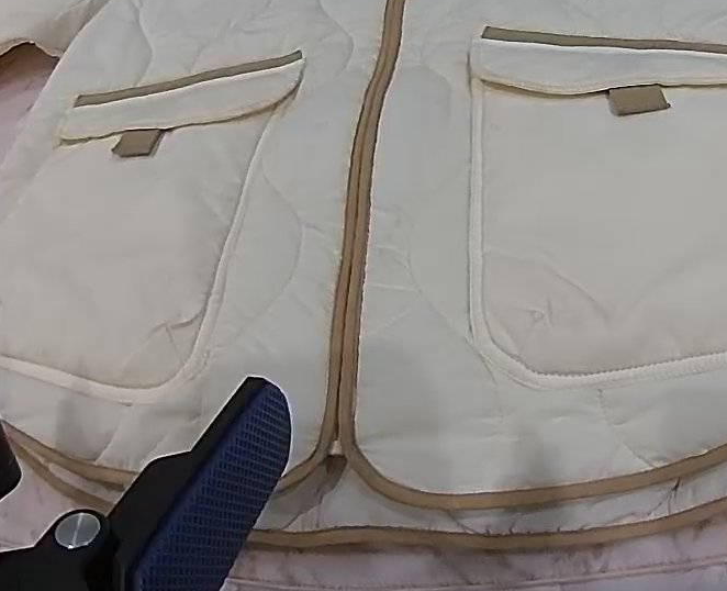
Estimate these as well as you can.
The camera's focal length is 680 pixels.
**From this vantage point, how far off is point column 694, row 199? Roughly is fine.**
Approximately 26 centimeters.

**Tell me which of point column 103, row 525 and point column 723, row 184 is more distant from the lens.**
Point column 723, row 184.

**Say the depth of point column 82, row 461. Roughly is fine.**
Approximately 28 centimeters.

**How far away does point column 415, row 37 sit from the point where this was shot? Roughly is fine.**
Approximately 38 centimeters.

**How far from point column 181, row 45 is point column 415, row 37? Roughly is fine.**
Approximately 16 centimeters.

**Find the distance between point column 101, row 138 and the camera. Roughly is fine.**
Approximately 38 centimeters.

